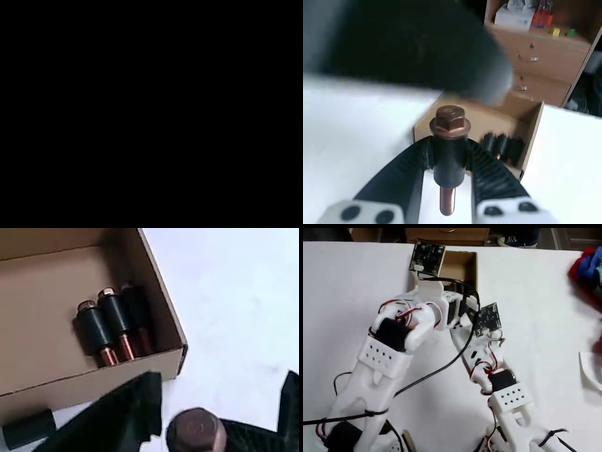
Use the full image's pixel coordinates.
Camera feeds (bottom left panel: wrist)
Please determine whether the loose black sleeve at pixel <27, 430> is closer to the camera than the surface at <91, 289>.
Yes.

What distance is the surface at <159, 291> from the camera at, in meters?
0.341 meters.

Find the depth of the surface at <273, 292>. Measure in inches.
16.0 inches.

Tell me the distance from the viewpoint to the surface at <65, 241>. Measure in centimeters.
39.7 centimeters.

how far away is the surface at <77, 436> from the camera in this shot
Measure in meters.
0.104 meters.

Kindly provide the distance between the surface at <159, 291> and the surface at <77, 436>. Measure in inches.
9.7 inches.

